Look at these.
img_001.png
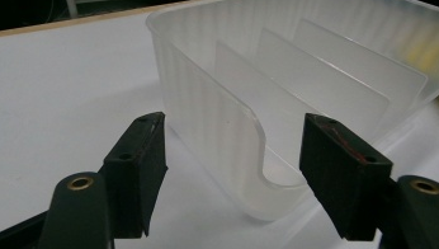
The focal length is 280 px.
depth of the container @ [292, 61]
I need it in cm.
~23.6cm
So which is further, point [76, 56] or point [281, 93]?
Point [76, 56]
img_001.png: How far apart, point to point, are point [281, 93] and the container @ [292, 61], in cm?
~6.1cm
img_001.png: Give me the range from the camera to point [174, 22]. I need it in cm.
~19.6cm
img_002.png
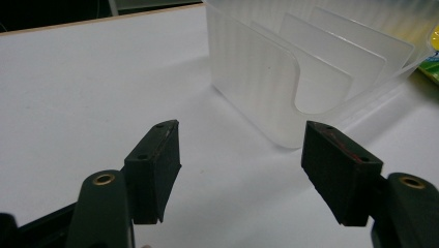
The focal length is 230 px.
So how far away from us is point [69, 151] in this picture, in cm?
~18.6cm
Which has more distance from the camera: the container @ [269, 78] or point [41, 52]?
Point [41, 52]
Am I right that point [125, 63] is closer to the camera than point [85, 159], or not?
No
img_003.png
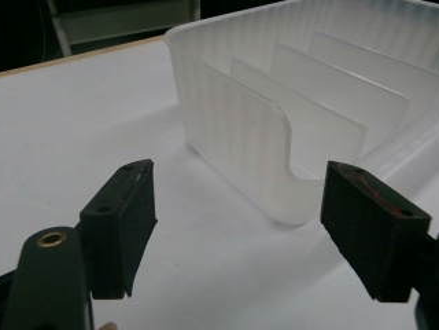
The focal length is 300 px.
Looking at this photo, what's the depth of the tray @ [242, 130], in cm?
~17.3cm
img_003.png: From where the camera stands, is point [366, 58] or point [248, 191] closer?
Point [248, 191]
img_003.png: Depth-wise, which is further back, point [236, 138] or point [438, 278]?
Point [236, 138]
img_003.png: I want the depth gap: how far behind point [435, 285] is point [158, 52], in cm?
~33.8cm
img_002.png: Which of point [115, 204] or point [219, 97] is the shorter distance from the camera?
Point [115, 204]
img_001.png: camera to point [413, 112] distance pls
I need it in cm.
~21.3cm
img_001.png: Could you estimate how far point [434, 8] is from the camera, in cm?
~24.3cm
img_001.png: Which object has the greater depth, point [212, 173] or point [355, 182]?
Point [212, 173]
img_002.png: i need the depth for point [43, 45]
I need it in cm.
~29.5cm
